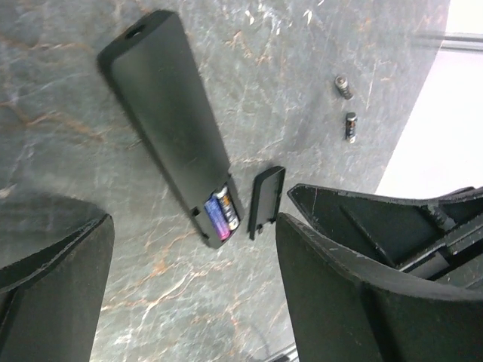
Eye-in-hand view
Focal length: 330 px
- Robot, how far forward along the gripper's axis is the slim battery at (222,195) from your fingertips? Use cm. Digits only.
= 3.9
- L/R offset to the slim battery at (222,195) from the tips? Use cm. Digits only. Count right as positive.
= 1.7
